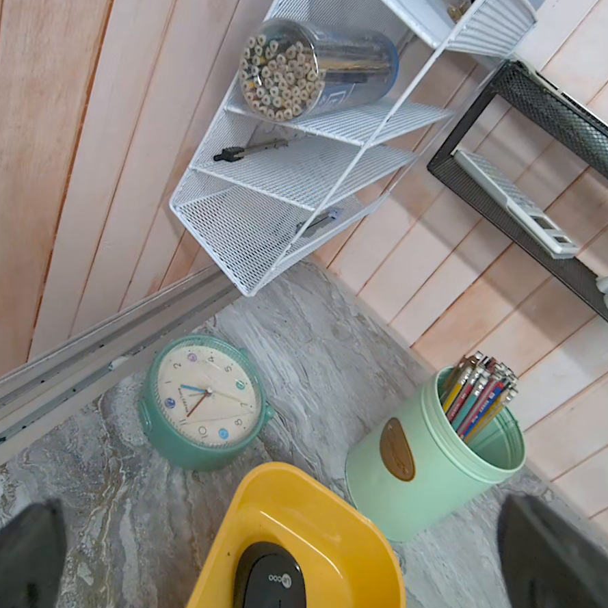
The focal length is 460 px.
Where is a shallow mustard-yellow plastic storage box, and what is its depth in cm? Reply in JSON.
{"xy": [286, 511], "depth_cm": 42.9}
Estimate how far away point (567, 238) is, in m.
0.528
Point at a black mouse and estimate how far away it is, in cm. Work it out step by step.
Location: (267, 582)
Edges: (234, 598), (305, 598)
Apparent size = 305 − 234 = 71 px
Real size ≈ 5.7 cm
Depth = focal length × real size / apparent size = 460 × 5.7 / 71 = 36.9 cm
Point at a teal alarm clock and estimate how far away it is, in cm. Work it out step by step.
Location: (204, 408)
Edges: (159, 353), (242, 450)
Apparent size = √((242 − 159)² + (450 − 353)²) = 128 px
Real size ≈ 11.8 cm
Depth = focal length × real size / apparent size = 460 × 11.8 / 128 = 42.4 cm
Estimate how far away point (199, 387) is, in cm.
45.7
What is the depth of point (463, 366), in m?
0.441
